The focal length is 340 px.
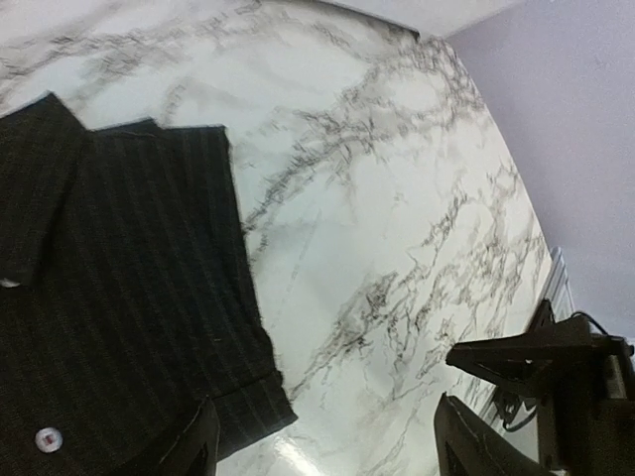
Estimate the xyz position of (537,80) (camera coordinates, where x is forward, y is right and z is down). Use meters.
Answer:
(0.371, 0.304, -0.233)

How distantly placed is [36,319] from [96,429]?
6.1cm

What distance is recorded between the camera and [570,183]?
0.414 m

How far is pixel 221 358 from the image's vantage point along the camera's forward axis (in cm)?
17.0

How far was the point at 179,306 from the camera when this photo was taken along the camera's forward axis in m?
0.161

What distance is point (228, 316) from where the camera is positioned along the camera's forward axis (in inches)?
7.03

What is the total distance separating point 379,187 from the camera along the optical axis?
281 mm

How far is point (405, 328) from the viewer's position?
0.280 m

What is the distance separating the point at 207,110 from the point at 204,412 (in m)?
0.197

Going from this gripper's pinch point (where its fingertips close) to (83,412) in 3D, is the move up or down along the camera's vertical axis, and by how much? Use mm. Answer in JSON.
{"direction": "down", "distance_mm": 28}

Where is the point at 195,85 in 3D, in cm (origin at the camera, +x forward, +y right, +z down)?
(20.9, -9.1, -11.3)

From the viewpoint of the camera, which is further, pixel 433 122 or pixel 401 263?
pixel 433 122

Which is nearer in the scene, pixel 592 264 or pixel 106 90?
pixel 106 90

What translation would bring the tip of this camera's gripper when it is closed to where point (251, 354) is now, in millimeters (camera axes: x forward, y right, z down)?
(84, -41, 8)

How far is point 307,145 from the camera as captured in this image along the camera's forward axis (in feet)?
0.819

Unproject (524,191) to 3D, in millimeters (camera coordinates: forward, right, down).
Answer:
(429, 295, -78)

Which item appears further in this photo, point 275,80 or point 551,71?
point 551,71

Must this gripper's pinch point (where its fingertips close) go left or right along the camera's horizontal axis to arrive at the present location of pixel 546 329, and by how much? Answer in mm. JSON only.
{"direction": "right", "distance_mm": 114}

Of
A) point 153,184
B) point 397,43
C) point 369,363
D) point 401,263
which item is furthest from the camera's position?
point 397,43

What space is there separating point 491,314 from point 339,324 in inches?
8.32

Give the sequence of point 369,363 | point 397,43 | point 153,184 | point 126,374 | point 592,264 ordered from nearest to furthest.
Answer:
1. point 126,374
2. point 153,184
3. point 369,363
4. point 397,43
5. point 592,264

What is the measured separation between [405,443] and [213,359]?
0.209m

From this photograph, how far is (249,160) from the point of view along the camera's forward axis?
225 millimetres

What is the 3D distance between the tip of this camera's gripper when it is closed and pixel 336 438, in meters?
0.174

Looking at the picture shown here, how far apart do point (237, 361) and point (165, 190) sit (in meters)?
0.102

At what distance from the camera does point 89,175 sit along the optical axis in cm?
14.1

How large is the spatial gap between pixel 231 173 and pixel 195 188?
0.089 ft
